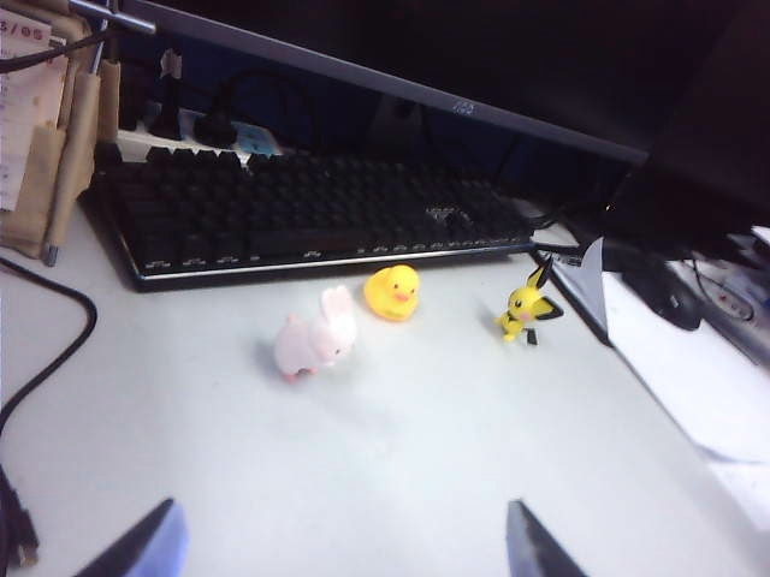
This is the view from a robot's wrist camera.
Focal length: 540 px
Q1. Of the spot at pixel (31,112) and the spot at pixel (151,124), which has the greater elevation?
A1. the spot at pixel (31,112)

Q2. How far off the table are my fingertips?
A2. 164 millimetres

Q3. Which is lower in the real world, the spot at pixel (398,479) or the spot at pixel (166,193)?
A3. the spot at pixel (398,479)

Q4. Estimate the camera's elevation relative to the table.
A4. 244 millimetres

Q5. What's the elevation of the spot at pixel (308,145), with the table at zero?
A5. 20 millimetres

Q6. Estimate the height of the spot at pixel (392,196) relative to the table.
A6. 43 millimetres

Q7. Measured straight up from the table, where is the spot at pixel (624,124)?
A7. 173 millimetres

